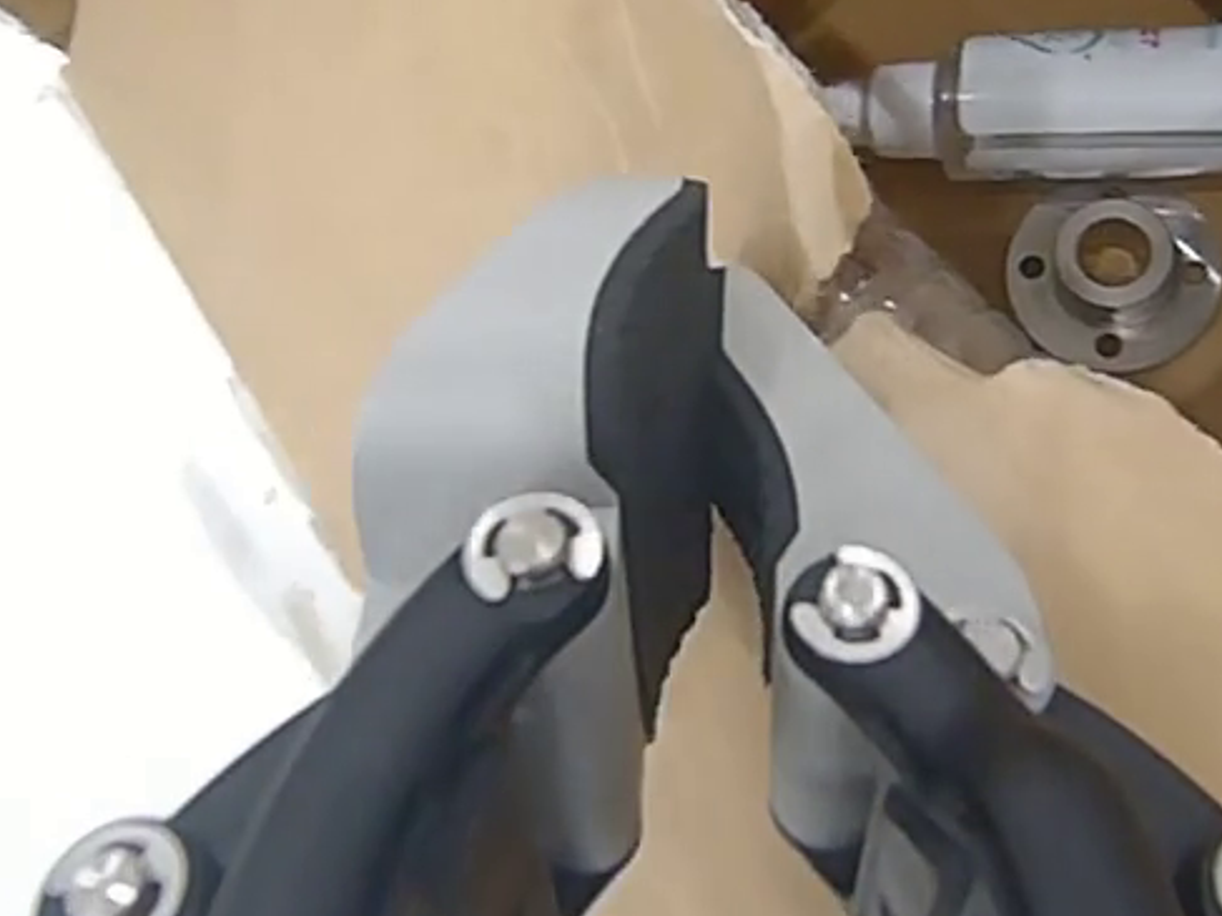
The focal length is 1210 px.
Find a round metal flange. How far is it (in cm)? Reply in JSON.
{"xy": [1115, 279], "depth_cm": 32.8}
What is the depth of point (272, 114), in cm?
19.9
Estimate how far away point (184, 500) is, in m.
0.40
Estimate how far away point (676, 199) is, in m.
0.11
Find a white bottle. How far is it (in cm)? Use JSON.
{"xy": [1070, 106], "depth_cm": 30.9}
